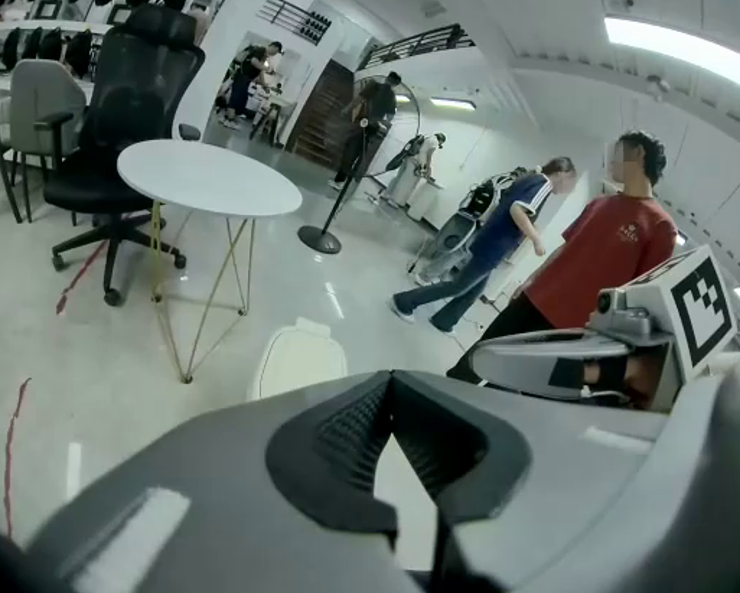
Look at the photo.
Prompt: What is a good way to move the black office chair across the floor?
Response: Hold it by the backrest or armrests and roll it slowly on its casters.

Prompt: Which one is less deep in the scene, the spot at x=423, y=346 or the round white desk seen at x=209, y=176?
Response: The round white desk seen at x=209, y=176.

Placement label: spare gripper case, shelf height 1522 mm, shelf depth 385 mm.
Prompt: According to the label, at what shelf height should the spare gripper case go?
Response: The spare gripper case should go at a shelf height of 1522 mm.

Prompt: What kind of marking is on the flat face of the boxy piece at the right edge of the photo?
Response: It has a blocky black-and-white square marker, like a coded tag.

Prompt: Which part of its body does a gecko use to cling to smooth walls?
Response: Its toe pads

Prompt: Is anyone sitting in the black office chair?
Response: No, it's empty.

